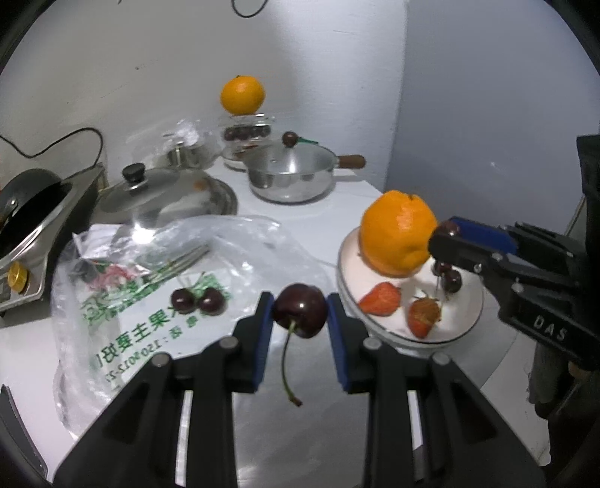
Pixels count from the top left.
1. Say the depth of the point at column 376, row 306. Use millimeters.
203 millimeters
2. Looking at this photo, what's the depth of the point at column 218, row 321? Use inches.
8.5 inches
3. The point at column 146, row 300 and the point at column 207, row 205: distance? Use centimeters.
17.4 centimeters
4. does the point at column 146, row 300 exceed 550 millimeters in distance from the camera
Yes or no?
No
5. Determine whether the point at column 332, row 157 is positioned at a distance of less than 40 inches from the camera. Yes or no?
Yes
